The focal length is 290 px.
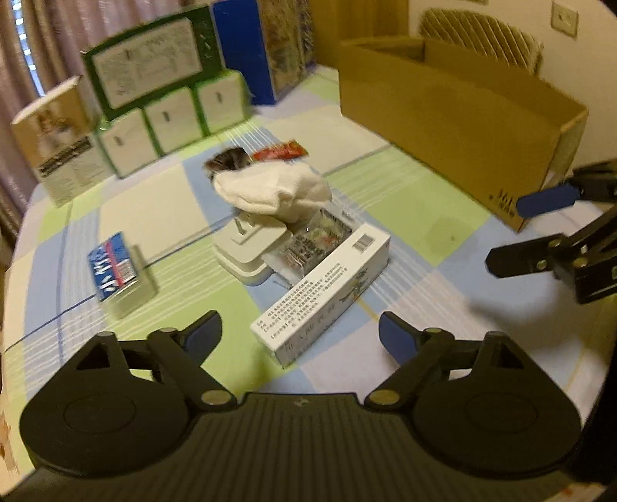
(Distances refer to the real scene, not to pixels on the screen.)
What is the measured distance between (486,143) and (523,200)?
0.091 metres

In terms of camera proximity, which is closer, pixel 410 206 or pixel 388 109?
pixel 410 206

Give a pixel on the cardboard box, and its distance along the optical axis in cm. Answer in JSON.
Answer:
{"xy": [455, 115], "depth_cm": 25.4}

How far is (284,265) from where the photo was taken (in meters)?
0.236

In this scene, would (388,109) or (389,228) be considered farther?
(388,109)

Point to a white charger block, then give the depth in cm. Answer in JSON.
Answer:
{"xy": [251, 247], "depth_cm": 24.7}

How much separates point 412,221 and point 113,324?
0.321 metres

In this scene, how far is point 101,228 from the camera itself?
1.074ft

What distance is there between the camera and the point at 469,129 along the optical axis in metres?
0.247

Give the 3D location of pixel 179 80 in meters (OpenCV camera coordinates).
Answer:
(-0.186, -0.252, 0.360)

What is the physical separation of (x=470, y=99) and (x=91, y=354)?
337 mm

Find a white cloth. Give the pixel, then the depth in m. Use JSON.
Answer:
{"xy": [269, 189], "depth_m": 0.243}

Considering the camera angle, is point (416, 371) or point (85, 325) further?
point (85, 325)

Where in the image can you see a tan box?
[58, 142]

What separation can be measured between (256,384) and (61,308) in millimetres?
257

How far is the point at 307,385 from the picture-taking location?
188mm

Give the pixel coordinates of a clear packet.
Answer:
(308, 247)

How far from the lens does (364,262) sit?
20.7cm

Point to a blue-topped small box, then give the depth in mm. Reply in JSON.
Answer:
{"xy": [115, 270], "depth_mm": 237}

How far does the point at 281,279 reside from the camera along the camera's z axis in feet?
0.832

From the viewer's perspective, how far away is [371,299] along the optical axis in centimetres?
23.0

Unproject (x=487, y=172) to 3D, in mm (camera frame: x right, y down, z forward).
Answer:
(200, -77, 255)

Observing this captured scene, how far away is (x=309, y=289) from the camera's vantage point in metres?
0.197
